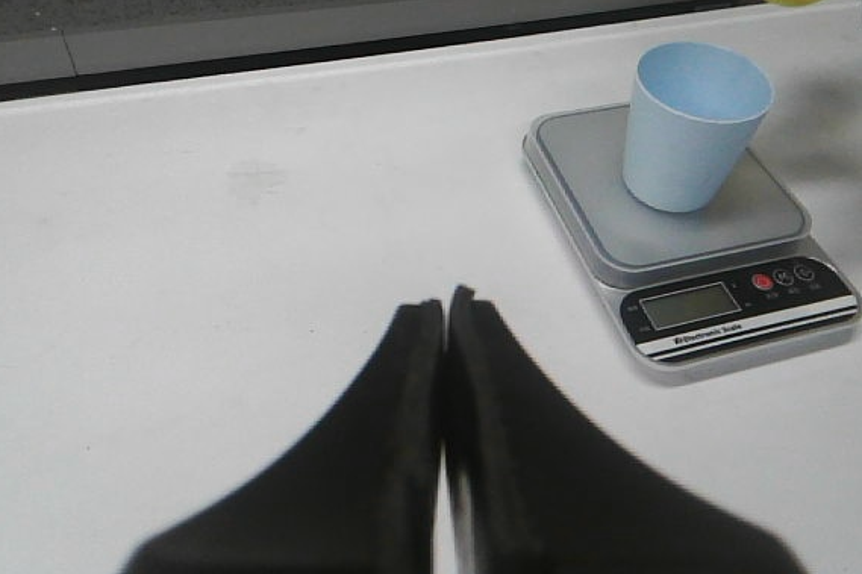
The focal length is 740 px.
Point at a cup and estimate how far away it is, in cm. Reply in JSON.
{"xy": [703, 97], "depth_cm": 45.7}
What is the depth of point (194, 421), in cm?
38.7
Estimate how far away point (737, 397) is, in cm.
40.6
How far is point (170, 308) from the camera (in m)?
0.44
